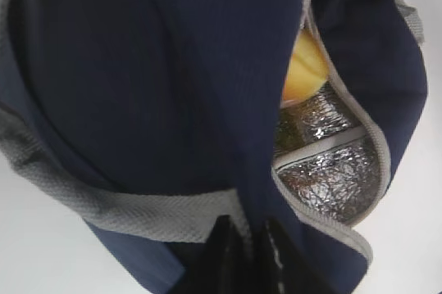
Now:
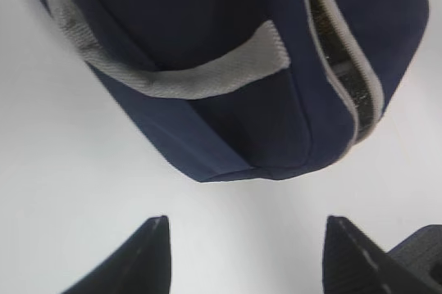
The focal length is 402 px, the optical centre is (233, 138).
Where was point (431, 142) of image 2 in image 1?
out of view
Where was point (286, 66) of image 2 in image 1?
moved
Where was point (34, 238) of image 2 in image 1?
[56, 232]
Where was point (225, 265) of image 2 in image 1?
hidden
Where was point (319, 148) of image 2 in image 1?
moved
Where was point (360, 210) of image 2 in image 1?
[412, 245]
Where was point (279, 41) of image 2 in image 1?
moved
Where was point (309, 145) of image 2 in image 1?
moved
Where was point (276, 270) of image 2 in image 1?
out of view
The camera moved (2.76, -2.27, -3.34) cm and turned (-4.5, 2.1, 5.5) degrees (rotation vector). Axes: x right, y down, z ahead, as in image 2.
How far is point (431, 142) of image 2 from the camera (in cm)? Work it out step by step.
In image 1: out of view, so can't triangulate
Depth by eye ≈ 46.5 cm
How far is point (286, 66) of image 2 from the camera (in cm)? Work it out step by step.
In image 1: it moved, so can't triangulate
Depth by eye ≈ 14.9 cm
